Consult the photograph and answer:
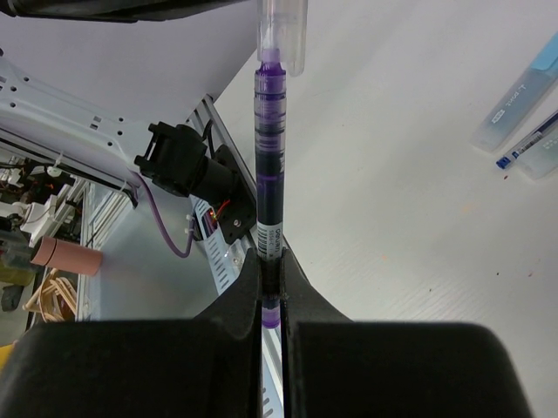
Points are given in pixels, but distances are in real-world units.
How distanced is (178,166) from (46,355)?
433 millimetres

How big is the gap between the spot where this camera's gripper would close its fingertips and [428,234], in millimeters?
212

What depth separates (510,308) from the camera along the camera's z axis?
9.74 inches

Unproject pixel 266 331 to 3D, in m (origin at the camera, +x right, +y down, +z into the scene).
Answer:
(-0.003, 0.029, 0.081)

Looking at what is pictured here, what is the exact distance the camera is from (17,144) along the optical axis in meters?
0.661

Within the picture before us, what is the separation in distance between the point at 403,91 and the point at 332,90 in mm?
113

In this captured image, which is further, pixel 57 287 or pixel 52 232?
pixel 57 287

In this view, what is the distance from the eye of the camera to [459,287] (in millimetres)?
275

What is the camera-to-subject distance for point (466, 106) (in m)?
0.327

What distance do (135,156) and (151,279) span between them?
285 millimetres

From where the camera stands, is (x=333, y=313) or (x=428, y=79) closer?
(x=333, y=313)

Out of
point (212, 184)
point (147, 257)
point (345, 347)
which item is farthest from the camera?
point (147, 257)

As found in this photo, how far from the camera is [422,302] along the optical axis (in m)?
0.290

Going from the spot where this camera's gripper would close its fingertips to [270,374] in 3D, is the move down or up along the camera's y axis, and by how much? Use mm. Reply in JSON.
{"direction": "down", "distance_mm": 29}

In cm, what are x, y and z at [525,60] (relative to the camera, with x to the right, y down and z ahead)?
(22.4, -13.5, 30.5)

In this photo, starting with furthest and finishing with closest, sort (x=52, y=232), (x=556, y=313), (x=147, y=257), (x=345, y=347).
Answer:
(x=52, y=232) → (x=147, y=257) → (x=556, y=313) → (x=345, y=347)

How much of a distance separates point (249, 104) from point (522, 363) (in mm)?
530

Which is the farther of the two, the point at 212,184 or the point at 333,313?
the point at 212,184

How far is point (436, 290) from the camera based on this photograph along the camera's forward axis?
28.6 centimetres

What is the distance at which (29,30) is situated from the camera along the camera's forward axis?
0.574 m

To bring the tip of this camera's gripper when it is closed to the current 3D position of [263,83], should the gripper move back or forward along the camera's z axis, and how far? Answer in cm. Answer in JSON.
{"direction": "back", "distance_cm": 5.5}

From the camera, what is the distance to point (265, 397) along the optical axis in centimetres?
8.0

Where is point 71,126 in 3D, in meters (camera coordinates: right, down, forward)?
(-0.248, -0.100, 0.406)

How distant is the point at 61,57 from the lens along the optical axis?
2.018 feet

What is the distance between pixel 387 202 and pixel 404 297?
0.321 feet

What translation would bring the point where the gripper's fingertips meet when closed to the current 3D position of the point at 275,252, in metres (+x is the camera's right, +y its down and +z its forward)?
(0.001, -0.005, -0.022)

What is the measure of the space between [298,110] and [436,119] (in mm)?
217
